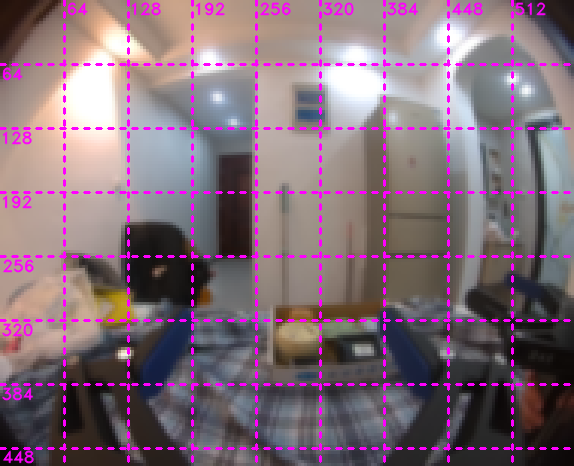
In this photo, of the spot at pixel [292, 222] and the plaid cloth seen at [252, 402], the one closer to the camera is the plaid cloth seen at [252, 402].
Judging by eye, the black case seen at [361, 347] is 10.8 inches from the camera.
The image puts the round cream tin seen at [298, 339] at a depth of 11.5 inches.
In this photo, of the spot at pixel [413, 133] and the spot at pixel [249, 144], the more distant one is the spot at pixel [249, 144].
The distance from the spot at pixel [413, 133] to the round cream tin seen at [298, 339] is 58.1 inches.
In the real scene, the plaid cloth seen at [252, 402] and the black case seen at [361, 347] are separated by 6.5 inches, point to point.
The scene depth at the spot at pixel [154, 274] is 50.2 inches.
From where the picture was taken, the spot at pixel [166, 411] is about 6.9 inches away.
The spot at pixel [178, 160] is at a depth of 105.1 inches.
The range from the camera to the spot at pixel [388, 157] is 47.3 inches.
